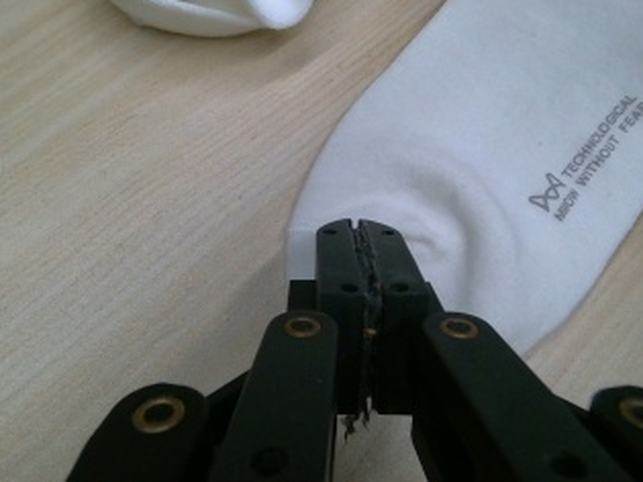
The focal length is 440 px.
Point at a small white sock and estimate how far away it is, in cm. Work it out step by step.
Position in the image: (505, 148)
Edge pixels: (405, 52), (633, 221)
Span in pixels = √((633 - 405)² + (221 - 52)²) = 284 px
Actual span ≈ 8.7 cm
Distance from the camera = focal length · actual span / span in pixels = 440 · 8.7 / 284 = 13.5 cm
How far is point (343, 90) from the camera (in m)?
0.14
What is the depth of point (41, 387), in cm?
9.8
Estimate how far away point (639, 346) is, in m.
0.12
